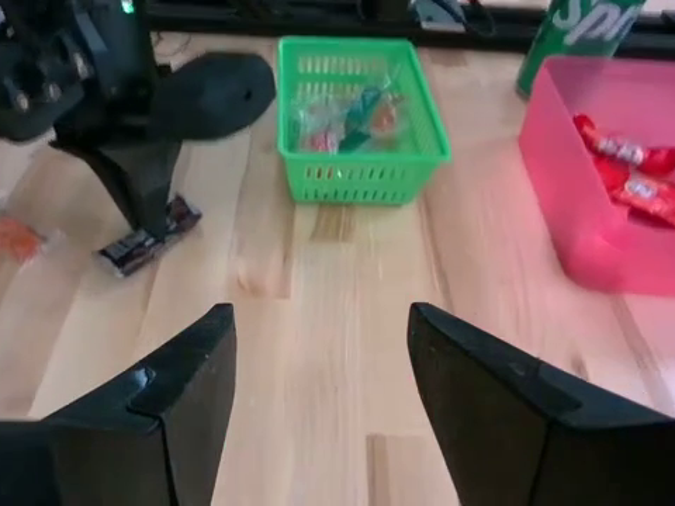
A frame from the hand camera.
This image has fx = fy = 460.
So how far is the orange-wrapped sweet at pixel (14, 238) from the spot at (123, 30)? Answer in cm.

16.5 centimetres

What's the camera depth reading for the orange-wrapped sweet at pixel (14, 238)? Answer in cm.

28.6 centimetres

Which of the two, the spot at (487, 128) or the spot at (123, 30), is further from the camera?

the spot at (487, 128)

Can you tell how much farther the camera is from the spot at (400, 263) than from the spot at (371, 478)? Answer in cm.

8.6 centimetres

How much is the distance from the spot at (400, 263) to the spot at (371, 478)? Answer in cm.

13.7 centimetres

Depth to the spot at (232, 83), please. Answer in cm.

21.2 centimetres

